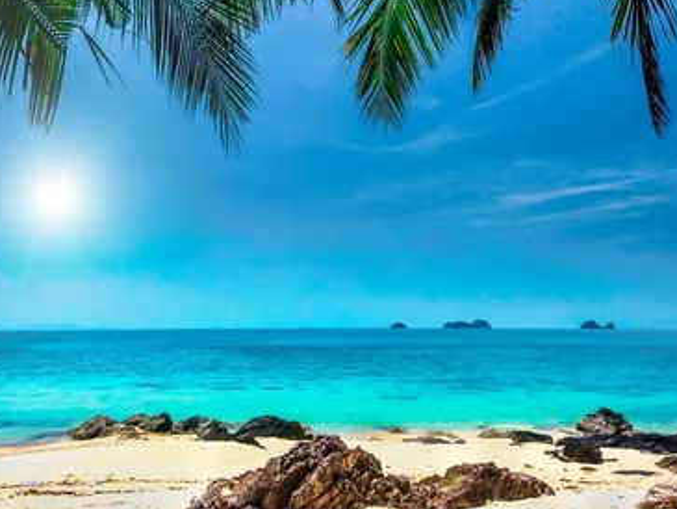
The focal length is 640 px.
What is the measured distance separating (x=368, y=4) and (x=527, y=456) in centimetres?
812

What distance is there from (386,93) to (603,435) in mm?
9791

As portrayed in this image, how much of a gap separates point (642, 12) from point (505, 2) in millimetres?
1114

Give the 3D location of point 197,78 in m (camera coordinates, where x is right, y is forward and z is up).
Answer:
(-0.78, 3.46, 0.97)

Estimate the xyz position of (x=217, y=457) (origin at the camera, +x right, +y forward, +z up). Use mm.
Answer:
(-1913, 10347, -3204)

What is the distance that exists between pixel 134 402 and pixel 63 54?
20192 mm

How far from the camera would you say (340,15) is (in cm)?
323

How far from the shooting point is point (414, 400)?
21.6 metres

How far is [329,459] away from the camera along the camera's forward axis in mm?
5738

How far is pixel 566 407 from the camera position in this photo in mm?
19555

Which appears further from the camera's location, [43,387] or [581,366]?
[581,366]

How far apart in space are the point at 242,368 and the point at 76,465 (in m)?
30.2

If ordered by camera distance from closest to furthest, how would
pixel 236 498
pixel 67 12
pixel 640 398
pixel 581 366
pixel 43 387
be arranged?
pixel 67 12, pixel 236 498, pixel 640 398, pixel 43 387, pixel 581 366

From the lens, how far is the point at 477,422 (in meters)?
16.1

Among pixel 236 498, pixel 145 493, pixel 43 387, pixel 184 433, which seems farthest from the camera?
pixel 43 387

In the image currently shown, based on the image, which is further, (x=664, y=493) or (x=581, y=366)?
(x=581, y=366)

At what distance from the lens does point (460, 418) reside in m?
16.9

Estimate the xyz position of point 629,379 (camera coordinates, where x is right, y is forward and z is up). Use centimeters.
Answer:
(1385, 3087, -591)

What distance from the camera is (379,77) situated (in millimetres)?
5206

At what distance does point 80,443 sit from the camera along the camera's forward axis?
12831mm

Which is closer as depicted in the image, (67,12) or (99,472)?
(67,12)

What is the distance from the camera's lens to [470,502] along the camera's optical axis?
5.98m

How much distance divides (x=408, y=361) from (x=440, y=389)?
71.7 feet
